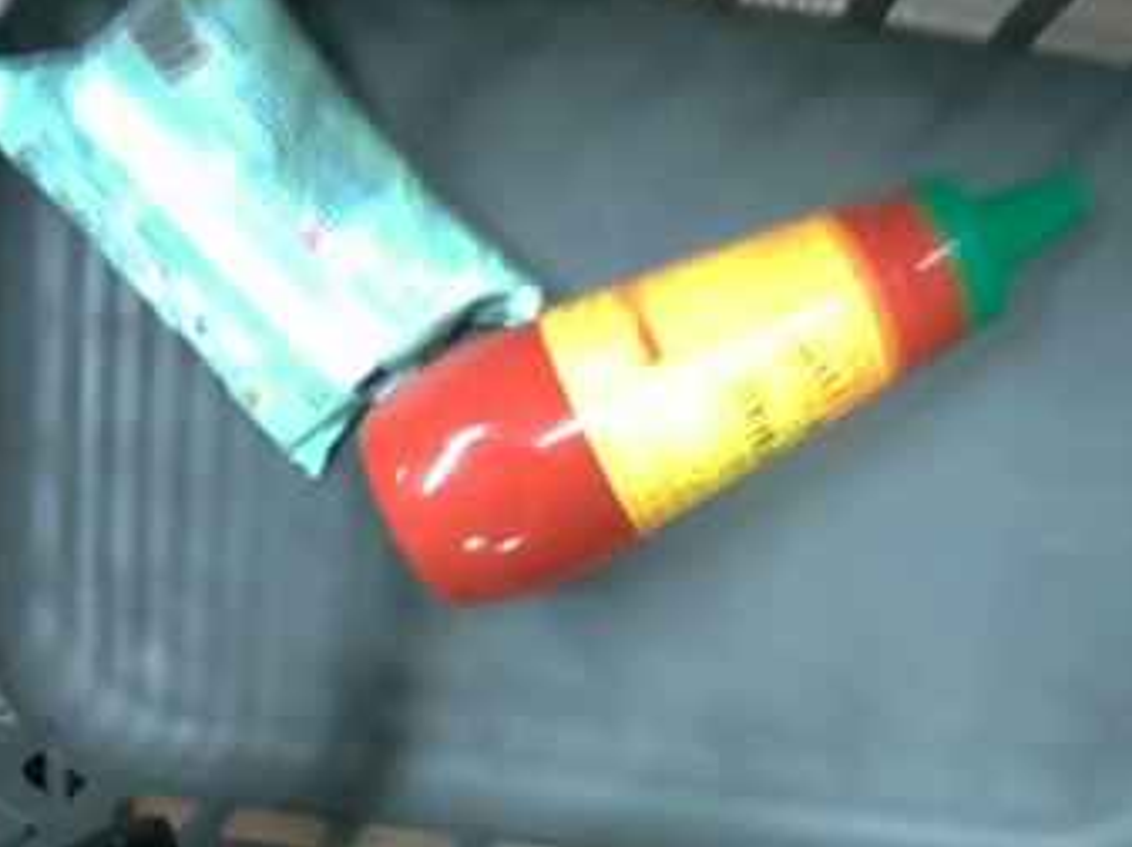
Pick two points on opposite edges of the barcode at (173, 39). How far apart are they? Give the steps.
Real span: about 1.8 cm
Edges: (144, 1), (193, 65)
Span in pixels = sqrt((193 - 144)^2 + (65 - 1)^2) = 81 px
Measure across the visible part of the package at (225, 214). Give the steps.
Real span: about 7.0 cm
Edges: (138, 291), (350, 105)
Span in pixels = sqrt((350 - 138)^2 + (291 - 105)^2) = 282 px
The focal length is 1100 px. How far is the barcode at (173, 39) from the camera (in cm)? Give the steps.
Depth = focal length * real span / span in pixels = 1100 * 1.8 / 81 = 24.4 cm
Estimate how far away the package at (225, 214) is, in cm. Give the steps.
Depth = focal length * real span / span in pixels = 1100 * 7.0 / 282 = 27.3 cm
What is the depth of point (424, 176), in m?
0.28
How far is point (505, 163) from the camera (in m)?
0.28
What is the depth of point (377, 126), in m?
0.28
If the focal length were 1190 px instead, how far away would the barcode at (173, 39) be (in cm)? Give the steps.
Depth = focal length * real span / span in pixels = 1190 * 1.8 / 81 = 26.4 cm
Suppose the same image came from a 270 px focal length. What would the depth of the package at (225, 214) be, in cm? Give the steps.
Depth = focal length * real span / span in pixels = 270 * 7.0 / 282 = 6.7 cm
